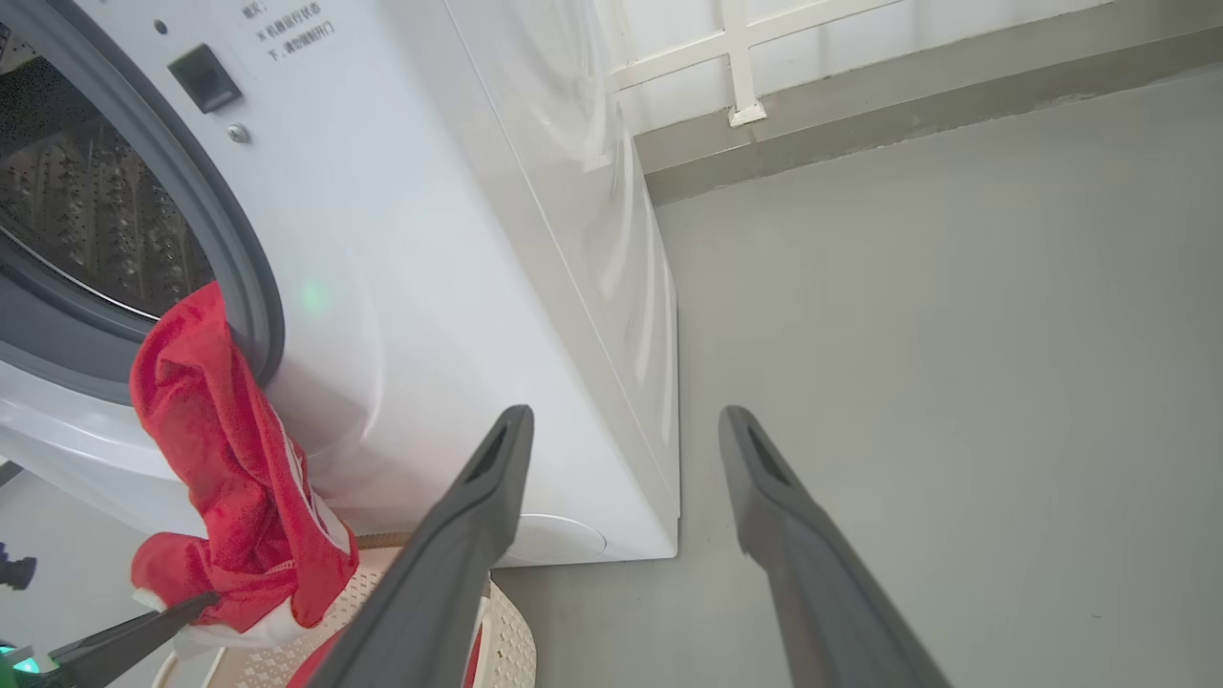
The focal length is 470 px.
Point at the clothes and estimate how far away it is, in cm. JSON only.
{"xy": [229, 458], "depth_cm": 30.5}
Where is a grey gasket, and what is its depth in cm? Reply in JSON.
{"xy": [229, 287], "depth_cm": 25.7}
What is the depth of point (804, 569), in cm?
6.6
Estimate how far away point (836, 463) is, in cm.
47.0
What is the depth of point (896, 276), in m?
0.622
